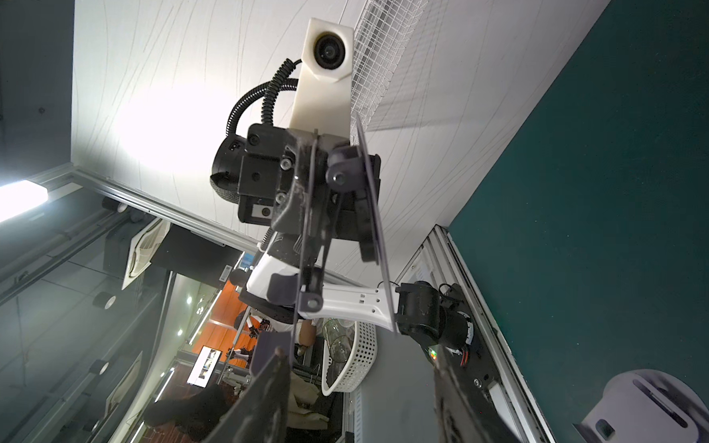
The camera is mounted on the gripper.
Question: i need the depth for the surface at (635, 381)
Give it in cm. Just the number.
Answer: 26.6

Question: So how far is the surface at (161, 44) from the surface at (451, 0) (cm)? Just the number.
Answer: 58.2

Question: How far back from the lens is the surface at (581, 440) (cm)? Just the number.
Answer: 30.4

